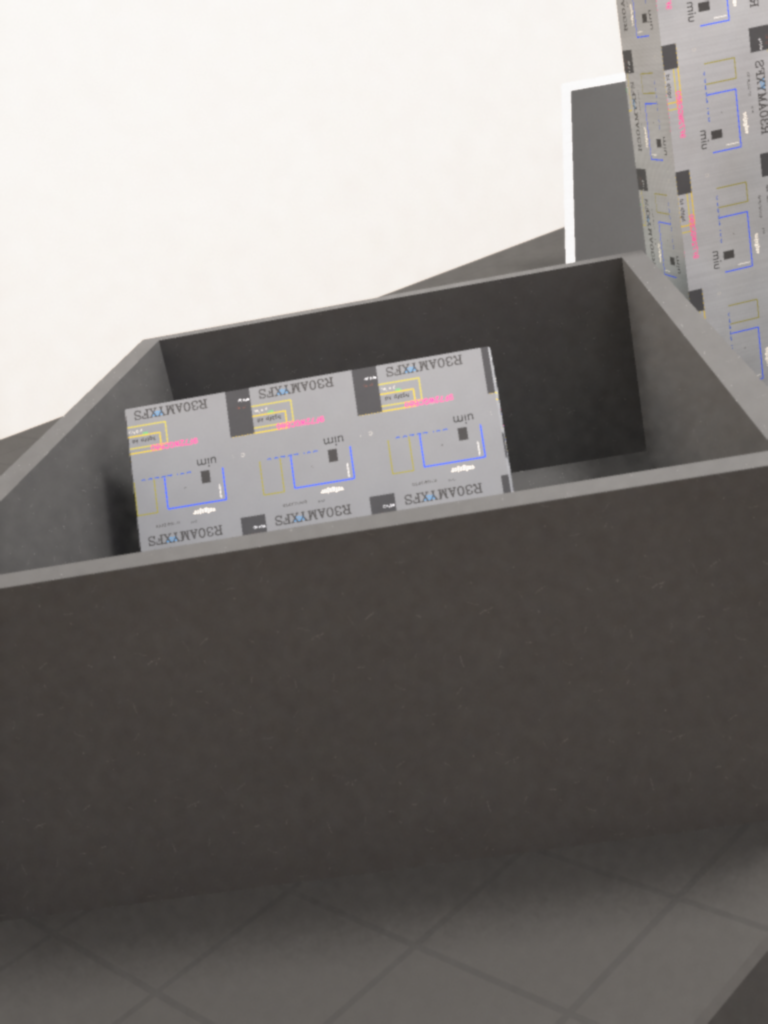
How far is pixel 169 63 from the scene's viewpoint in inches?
124.17

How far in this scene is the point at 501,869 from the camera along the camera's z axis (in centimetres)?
42.3

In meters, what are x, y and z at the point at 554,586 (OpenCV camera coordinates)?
(0.052, 0.023, 0.397)

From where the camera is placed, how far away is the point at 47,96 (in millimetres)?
2934

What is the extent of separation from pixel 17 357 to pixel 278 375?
2.32 m

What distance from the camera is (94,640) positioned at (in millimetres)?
410

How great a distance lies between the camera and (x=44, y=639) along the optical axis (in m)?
0.41

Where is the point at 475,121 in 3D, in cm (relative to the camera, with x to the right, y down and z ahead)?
(27.7, -118.1, 394.7)

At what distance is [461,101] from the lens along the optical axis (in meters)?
3.90

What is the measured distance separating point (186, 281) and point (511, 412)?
8.507 feet

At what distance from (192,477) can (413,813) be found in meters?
0.24

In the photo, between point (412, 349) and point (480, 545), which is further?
point (412, 349)

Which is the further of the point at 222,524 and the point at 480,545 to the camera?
the point at 222,524

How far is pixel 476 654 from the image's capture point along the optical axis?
1.331ft

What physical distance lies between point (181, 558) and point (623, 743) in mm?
151

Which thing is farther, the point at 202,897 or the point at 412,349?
the point at 412,349

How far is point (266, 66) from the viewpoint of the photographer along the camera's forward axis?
336.3 centimetres
